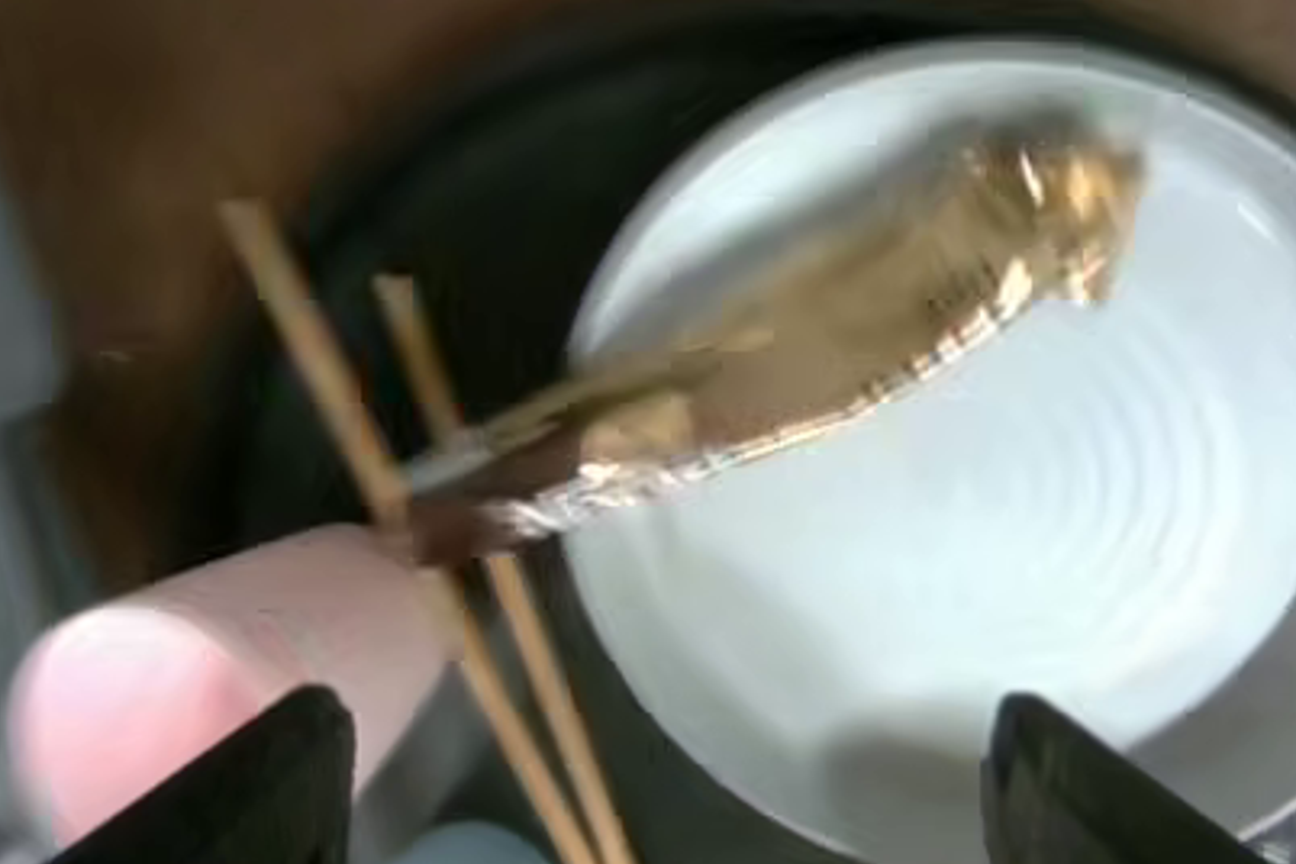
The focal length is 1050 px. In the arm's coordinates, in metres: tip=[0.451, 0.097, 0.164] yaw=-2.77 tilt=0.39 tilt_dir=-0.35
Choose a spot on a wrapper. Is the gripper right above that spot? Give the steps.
Wrapper: at (833, 333)
Going straight down, the gripper lands at: (860, 411)
Gap right in the picture ≈ -0.007 m
Gap up in the picture ≈ 0.017 m
Picture right, in the arm's axes = (cos(yaw), sin(yaw)) = (cos(-2.77), sin(-2.77)) = (-0.932, -0.363)
Picture up, in the arm's axes = (-sin(yaw), cos(yaw)) = (0.363, -0.932)
Move = gap right · picture right + gap up · picture up = -0.007 · (-0.932, -0.363) + 0.017 · (0.363, -0.932) = (0.013, -0.013) m
Goal = tip + move = (0.451, 0.097) + (0.013, -0.013) = (0.464, 0.084) m
Length of the move = √(0.013² + (-0.013)²) = 0.018 m
Lined up (within 0.02 m)? 0.018 < 0.02, so yes
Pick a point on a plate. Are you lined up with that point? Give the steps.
Plate: at (1059, 562)
Going straight down, the gripper lands at: (860, 411)
Gap right in the picture ≈ 0.046 m
Gap up in the picture ≈ -0.038 m
Picture right, in the arm's axes = (cos(yaw), sin(yaw)) = (cos(-2.77), sin(-2.77)) = (-0.932, -0.363)
Picture up, in the arm's axes = (-sin(yaw), cos(yaw)) = (0.363, -0.932)
Move = gap right · picture right + gap up · picture up = 0.046 · (-0.932, -0.363) + (-0.038) · (0.363, -0.932) = (-0.057, 0.019) m
Goal = tip + move = (0.451, 0.097) + (-0.057, 0.019) = (0.394, 0.116) m
Length of the move = √((-0.057)² + 0.019²) = 0.060 m
Lined up (within 0.02 m)? 0.060 ≥ 0.02, so no
